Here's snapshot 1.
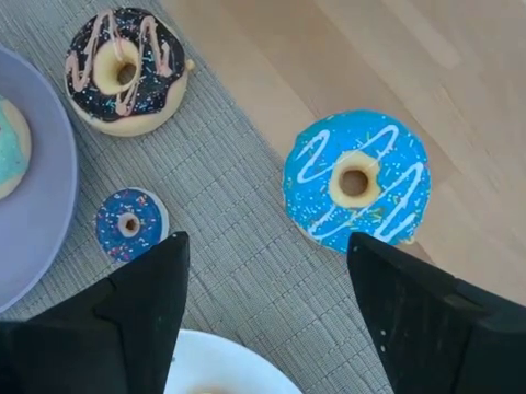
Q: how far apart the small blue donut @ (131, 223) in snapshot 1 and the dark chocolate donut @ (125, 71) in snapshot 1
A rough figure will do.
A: Just about 11 centimeters.
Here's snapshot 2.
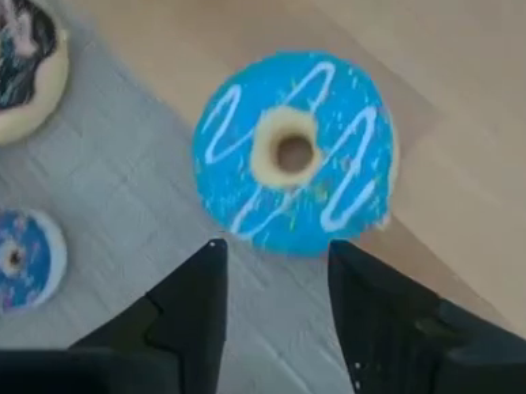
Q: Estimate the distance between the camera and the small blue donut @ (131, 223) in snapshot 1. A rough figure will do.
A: Depth: 23 centimeters.
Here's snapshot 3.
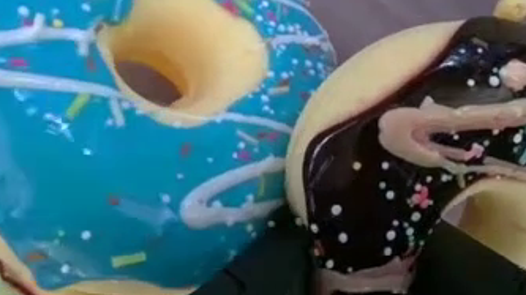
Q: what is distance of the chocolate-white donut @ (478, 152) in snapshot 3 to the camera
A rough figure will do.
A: I'd say 8 centimeters.
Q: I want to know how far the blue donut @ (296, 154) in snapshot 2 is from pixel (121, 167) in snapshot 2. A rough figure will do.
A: Best guess: 9 centimeters.
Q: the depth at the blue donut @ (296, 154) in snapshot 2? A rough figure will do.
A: 19 centimeters or so.
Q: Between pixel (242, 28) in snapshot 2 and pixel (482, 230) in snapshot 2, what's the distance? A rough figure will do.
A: Best guess: 14 centimeters.
